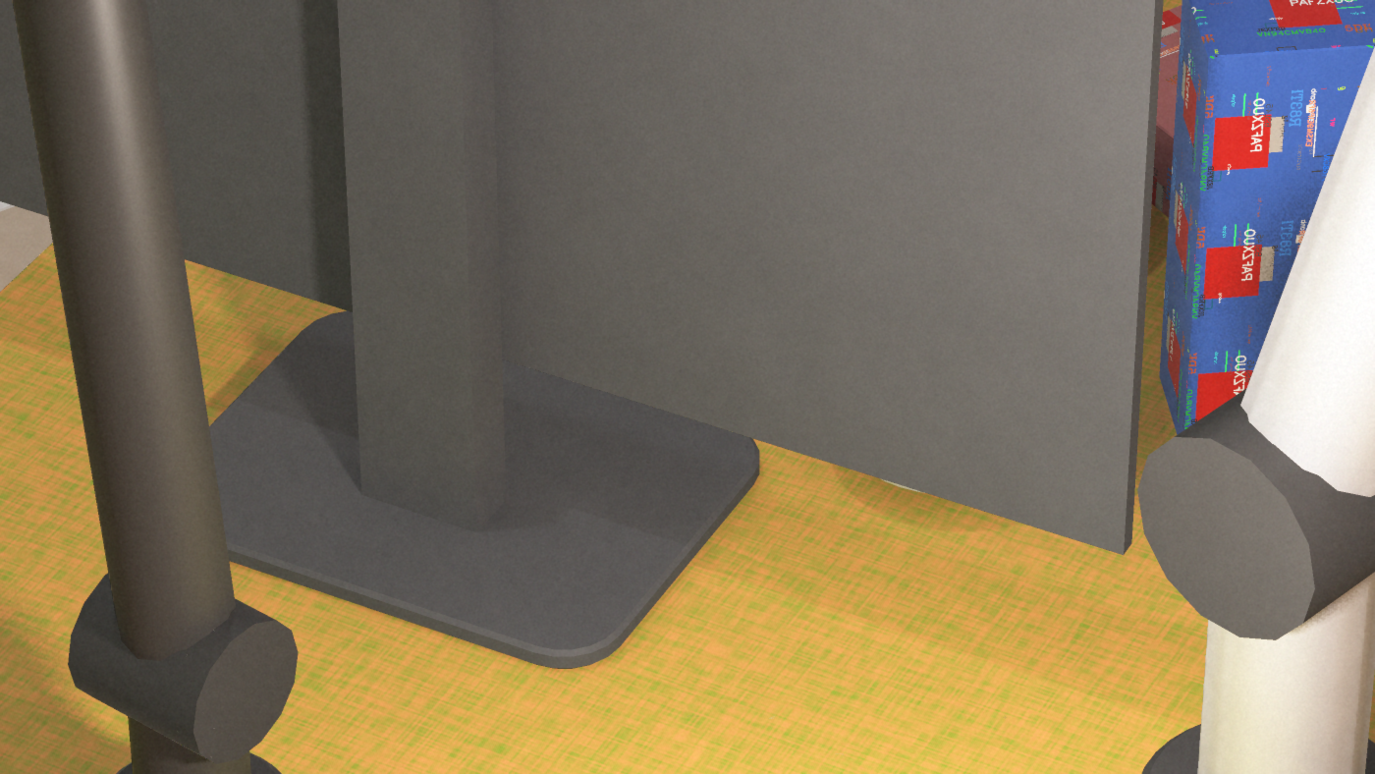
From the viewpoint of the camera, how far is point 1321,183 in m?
2.258

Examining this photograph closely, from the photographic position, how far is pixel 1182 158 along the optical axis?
2287 mm

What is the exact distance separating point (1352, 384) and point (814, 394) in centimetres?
31.0

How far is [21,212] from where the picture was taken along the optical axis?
3.095 m

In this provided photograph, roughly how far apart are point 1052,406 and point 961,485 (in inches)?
2.54

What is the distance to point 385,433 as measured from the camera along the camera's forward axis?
7.462 ft

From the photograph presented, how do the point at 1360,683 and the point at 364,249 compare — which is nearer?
the point at 1360,683

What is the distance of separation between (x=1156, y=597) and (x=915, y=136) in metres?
0.273

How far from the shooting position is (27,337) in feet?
7.896

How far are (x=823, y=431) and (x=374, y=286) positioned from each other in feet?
0.633

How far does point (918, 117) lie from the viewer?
208.1 cm

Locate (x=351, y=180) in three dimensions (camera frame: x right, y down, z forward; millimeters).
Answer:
(-134, -82, 2203)

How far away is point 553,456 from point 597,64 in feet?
0.778

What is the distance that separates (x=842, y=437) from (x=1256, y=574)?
0.252 m

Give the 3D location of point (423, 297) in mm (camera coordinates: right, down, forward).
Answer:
(-106, -36, 2220)

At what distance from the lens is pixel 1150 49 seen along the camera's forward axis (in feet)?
6.600

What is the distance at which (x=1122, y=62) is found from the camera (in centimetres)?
202.1

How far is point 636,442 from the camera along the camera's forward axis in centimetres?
232.9

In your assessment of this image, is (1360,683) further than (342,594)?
No

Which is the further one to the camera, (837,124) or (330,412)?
(330,412)

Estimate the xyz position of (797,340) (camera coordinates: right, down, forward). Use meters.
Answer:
(0.043, -0.018, 2.173)
